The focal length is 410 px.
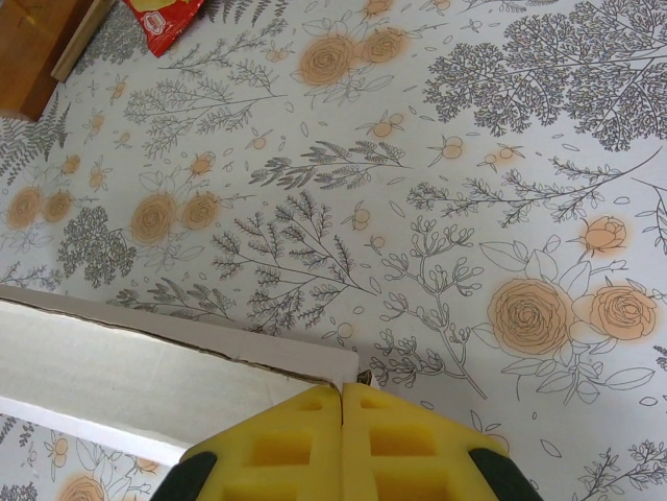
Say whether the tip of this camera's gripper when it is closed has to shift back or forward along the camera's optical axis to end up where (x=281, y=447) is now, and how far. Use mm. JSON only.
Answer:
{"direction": "back", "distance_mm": 21}

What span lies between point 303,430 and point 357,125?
23.1 centimetres

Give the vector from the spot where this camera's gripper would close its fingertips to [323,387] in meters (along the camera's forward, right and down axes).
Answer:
(-0.007, -0.004, -0.006)

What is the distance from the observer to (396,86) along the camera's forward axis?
0.886 ft

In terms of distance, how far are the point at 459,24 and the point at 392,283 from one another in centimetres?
18.0

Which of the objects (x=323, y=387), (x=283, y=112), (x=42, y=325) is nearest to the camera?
(x=323, y=387)

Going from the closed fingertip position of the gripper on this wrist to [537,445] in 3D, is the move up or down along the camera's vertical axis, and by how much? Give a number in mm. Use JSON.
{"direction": "down", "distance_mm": 55}

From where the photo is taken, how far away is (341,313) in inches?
9.30

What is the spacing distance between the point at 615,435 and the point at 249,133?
27.9 cm

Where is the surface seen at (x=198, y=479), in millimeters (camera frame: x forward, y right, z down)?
(58, -20, 33)

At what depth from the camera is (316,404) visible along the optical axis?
0.266 feet

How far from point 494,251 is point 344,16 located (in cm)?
21.0

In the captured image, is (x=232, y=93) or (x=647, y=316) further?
(x=232, y=93)

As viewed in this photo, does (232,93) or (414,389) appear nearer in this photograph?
(414,389)

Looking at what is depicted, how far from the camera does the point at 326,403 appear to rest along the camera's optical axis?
8.0 centimetres

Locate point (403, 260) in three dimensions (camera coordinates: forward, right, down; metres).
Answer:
(0.234, 0.039, 0.006)

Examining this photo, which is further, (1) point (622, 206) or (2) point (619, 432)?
(1) point (622, 206)

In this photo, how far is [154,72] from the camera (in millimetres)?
352

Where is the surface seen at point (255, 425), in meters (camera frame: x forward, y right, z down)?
(0.072, -0.014, 0.031)

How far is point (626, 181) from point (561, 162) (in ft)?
0.107

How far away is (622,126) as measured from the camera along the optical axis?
217 millimetres

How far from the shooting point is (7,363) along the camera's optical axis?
12.4 cm

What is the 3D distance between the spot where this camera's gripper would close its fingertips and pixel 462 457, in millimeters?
37

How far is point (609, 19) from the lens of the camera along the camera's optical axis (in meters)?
0.237

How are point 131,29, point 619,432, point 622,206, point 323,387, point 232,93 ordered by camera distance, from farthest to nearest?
point 131,29 → point 232,93 → point 622,206 → point 619,432 → point 323,387

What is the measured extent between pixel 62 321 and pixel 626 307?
234mm

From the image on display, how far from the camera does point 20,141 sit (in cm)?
38.5
